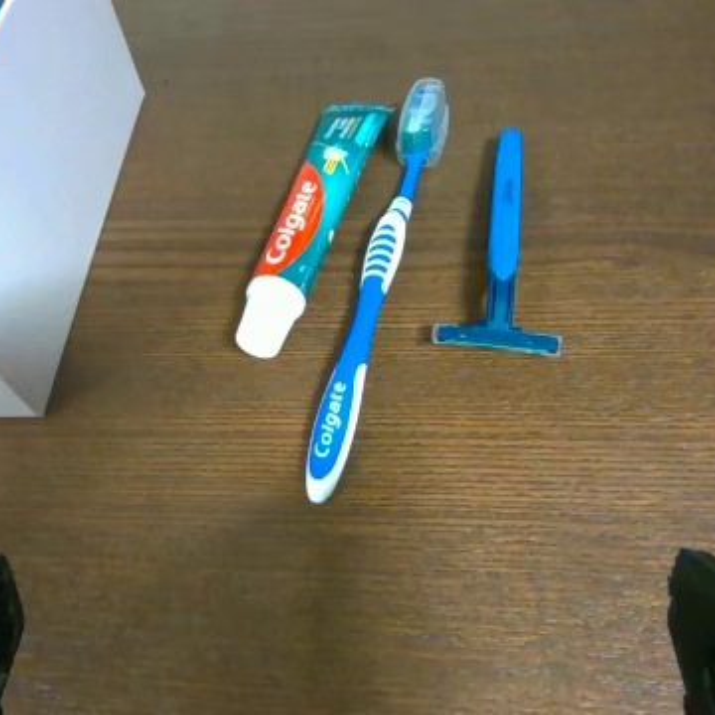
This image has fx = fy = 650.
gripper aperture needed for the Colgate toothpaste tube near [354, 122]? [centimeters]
The width across the Colgate toothpaste tube near [354, 122] works out to 2.2 centimeters.
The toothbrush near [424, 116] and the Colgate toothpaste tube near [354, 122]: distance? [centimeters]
The toothbrush near [424, 116] and the Colgate toothpaste tube near [354, 122] are 3.4 centimeters apart.
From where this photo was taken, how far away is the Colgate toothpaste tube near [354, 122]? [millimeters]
From the lens, the Colgate toothpaste tube near [354, 122] is about 289 millimeters away.
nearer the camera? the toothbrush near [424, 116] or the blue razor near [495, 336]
Between the blue razor near [495, 336] and the toothbrush near [424, 116], the nearer to the camera turns out to be the blue razor.
